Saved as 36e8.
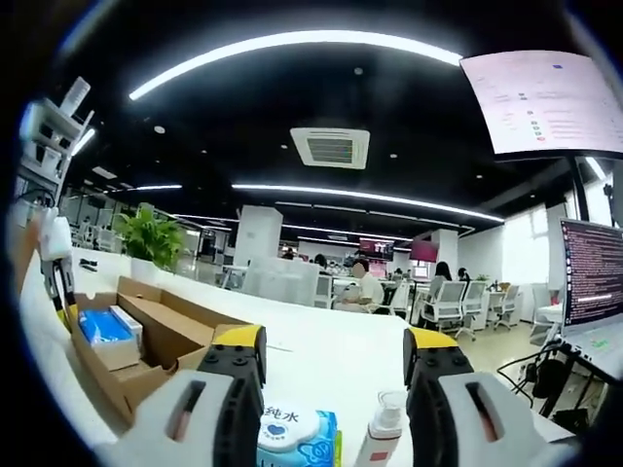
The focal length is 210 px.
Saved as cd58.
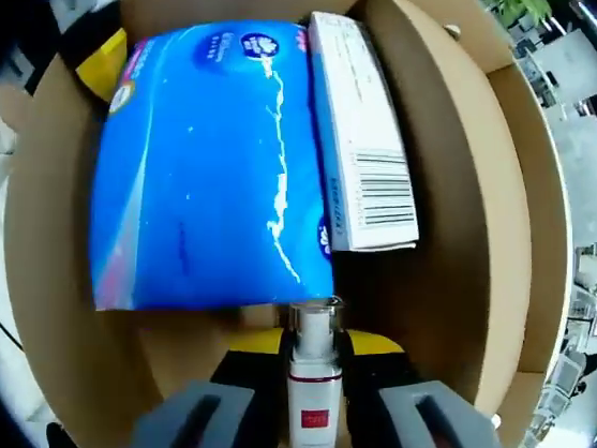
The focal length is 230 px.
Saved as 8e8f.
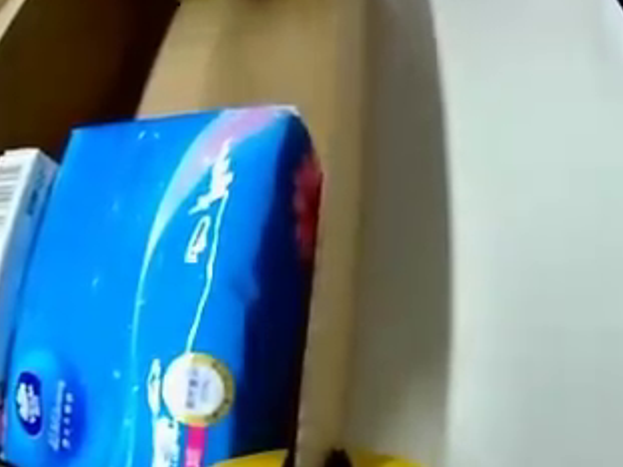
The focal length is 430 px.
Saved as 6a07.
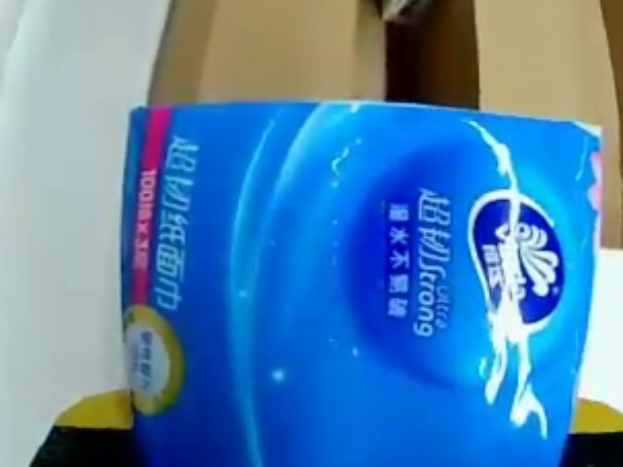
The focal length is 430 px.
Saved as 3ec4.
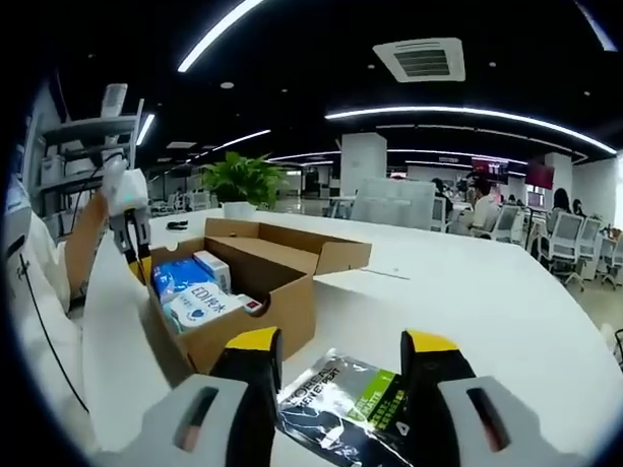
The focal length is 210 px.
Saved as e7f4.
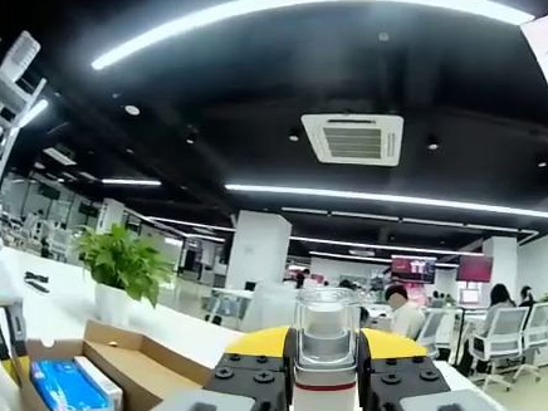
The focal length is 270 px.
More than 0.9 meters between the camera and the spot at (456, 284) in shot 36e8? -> Yes
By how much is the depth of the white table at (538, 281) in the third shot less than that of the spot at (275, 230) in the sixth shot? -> 4.45 meters
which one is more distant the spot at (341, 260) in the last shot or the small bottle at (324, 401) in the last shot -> The spot at (341, 260) in the last shot
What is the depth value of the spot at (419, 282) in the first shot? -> 3.15 meters
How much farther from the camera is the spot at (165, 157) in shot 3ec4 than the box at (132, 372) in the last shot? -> 4.14 meters
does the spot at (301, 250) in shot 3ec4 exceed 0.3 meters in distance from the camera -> Yes
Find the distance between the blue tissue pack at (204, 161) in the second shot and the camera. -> 0.07 meters
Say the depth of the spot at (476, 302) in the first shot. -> 2.47 meters
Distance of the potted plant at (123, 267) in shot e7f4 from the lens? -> 0.74 meters
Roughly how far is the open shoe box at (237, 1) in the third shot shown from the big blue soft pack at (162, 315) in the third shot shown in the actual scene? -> 0.21 meters
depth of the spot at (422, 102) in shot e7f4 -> 1.95 meters
